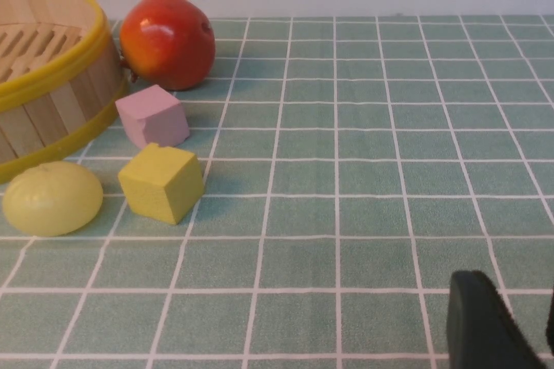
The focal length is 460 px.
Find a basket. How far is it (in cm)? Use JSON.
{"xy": [61, 80], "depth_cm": 33.4}
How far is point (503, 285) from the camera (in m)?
0.276
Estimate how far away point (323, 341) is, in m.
0.250
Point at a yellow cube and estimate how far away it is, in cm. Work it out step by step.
Position in the image: (161, 183)
Edge pixels: (120, 171), (202, 194)
Size in the image = √((202 - 120)² + (194 - 171)²) = 85 px
True size ≈ 5.4 cm
Distance = focal length × true size / size in the image = 460 × 5.4 / 85 = 29.2 cm
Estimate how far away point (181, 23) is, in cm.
38.1
